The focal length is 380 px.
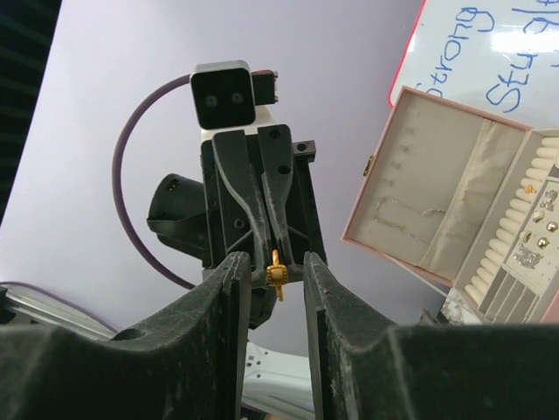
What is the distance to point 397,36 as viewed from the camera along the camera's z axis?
712mm

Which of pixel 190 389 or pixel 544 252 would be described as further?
pixel 544 252

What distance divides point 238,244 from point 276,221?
5.3cm

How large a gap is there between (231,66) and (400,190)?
0.343 meters

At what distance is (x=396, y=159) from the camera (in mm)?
521

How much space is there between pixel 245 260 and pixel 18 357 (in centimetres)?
10.2

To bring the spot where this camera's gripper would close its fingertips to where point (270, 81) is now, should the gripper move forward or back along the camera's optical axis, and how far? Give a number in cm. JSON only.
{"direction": "forward", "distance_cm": 12.4}

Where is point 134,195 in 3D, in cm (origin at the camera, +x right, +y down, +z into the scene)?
(-30.3, -3.0, 79.8)

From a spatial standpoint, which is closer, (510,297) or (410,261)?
(510,297)

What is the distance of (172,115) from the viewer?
76.3 centimetres

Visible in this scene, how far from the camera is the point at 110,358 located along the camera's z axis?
0.043m

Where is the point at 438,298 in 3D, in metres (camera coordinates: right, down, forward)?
(0.326, 0.181, 0.763)

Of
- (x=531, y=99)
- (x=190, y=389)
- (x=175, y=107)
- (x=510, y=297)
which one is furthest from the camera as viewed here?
(x=175, y=107)

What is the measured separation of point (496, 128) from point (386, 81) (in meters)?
0.292

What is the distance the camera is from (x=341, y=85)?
0.738 meters

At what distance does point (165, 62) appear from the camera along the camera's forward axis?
30.20 inches

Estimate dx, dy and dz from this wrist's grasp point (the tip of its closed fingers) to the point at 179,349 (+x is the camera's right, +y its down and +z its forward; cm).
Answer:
(-1.4, 0.2, -8.9)

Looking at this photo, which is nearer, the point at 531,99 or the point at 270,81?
the point at 270,81

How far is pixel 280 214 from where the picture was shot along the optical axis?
18.2cm

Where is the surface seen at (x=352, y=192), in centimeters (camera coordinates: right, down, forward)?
(14.7, -3.4, 75.9)

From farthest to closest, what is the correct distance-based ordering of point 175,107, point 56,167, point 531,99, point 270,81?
1. point 56,167
2. point 175,107
3. point 531,99
4. point 270,81

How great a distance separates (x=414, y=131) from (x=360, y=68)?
0.277m

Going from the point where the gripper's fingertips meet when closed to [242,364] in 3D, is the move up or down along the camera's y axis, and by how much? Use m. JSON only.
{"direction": "down", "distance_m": 0.028}

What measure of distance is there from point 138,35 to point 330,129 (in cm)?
43.0

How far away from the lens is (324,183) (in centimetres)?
76.6

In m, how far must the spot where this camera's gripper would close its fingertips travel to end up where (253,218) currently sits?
0.038

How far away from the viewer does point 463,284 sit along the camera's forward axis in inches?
19.60
